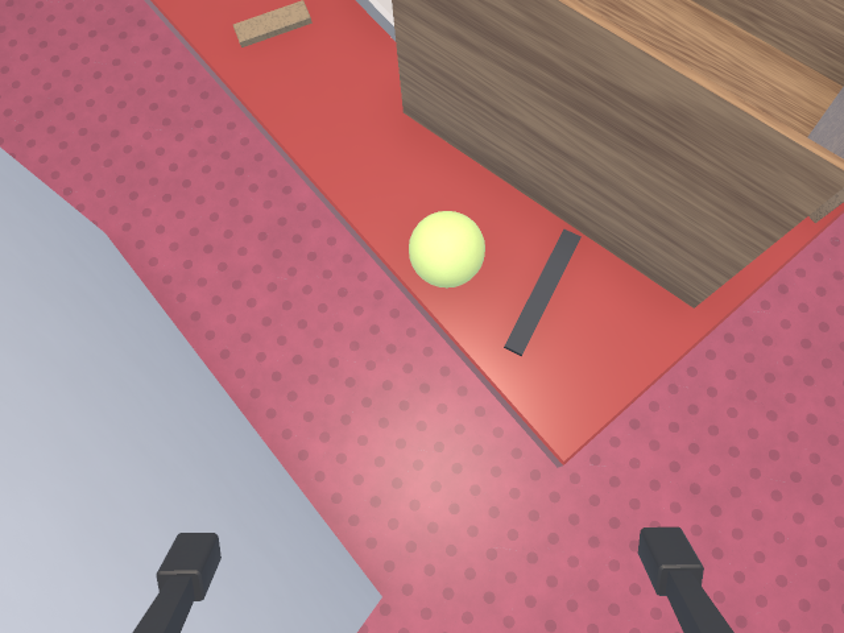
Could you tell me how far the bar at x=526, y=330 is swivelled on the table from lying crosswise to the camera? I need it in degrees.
62
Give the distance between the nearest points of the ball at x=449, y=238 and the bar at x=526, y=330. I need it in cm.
4.4
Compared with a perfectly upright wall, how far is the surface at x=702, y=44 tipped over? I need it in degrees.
90
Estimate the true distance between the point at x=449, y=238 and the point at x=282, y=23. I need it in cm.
26.9
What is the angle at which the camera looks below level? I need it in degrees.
74
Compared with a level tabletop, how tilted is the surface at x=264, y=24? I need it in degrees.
1
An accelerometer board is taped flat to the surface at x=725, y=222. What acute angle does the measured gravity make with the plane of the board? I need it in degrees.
0
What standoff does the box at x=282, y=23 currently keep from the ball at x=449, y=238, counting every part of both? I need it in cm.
22.7
